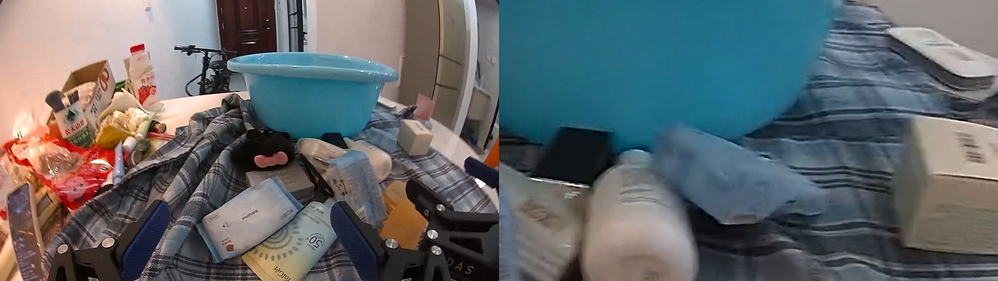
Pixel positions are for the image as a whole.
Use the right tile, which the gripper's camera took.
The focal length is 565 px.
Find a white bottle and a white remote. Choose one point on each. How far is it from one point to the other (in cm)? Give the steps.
White bottle: at (638, 239), depth ≈ 17.9 cm
White remote: at (942, 59), depth ≈ 41.8 cm
Difference in the image plane ≈ 22.0 cm
Depth difference = 41.8 - 17.9 = 23.9 cm
Distance = √(difference in the image plane² + depth difference²) = √(22.0² + 23.9²) = 32.5 cm
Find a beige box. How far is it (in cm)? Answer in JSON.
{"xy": [961, 194], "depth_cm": 22.9}
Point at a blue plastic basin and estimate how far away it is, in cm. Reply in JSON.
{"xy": [631, 17], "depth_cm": 21.4}
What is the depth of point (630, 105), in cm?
24.8
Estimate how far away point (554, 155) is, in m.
0.238
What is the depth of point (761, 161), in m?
0.209
